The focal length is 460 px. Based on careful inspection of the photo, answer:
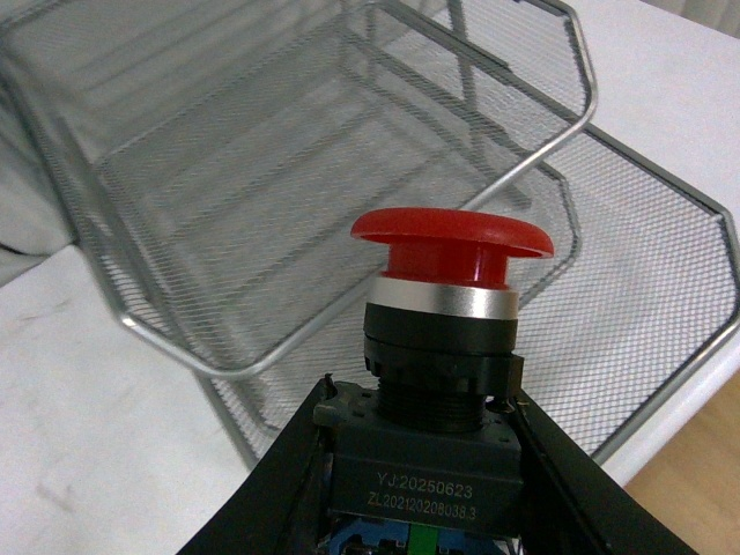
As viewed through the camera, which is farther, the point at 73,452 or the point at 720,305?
the point at 73,452

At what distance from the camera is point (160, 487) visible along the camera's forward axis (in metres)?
0.311

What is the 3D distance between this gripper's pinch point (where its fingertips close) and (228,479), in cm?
25.4

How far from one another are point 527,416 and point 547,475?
0.56 inches

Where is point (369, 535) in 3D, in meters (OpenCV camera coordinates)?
(0.000, 0.042, 0.077)

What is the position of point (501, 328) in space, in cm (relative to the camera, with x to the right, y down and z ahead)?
(2.2, 0.8, 7.9)

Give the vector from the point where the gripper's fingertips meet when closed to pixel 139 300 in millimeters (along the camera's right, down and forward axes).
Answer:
(-106, -15, 92)

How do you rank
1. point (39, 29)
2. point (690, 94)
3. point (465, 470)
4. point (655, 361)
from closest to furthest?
point (465, 470) < point (655, 361) < point (39, 29) < point (690, 94)

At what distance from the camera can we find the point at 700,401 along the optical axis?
0.903 feet

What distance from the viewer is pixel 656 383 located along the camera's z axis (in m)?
0.206

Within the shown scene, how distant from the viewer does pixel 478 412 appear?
0.262 ft

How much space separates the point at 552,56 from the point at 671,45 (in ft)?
1.042

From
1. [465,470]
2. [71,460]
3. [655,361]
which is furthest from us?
[71,460]

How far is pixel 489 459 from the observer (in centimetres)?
7.4

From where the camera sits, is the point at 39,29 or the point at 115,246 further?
the point at 39,29

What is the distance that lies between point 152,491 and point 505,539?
1.010 ft

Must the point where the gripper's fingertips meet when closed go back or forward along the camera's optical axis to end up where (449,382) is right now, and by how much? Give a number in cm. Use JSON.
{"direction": "back", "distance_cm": 2.6}

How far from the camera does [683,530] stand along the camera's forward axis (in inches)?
34.21

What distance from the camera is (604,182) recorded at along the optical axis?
263 mm

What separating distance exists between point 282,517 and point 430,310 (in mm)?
38

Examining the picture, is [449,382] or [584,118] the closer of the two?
[449,382]

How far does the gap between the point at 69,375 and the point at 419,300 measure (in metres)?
0.388

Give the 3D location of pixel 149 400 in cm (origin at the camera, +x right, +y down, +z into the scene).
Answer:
(-16.5, 8.7, 34.3)

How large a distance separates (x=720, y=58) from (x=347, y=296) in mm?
472

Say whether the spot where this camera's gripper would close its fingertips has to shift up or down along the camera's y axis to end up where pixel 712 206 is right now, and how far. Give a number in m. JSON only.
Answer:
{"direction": "up", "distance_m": 0.059}

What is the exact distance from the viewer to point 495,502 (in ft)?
0.240

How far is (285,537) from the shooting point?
0.061m
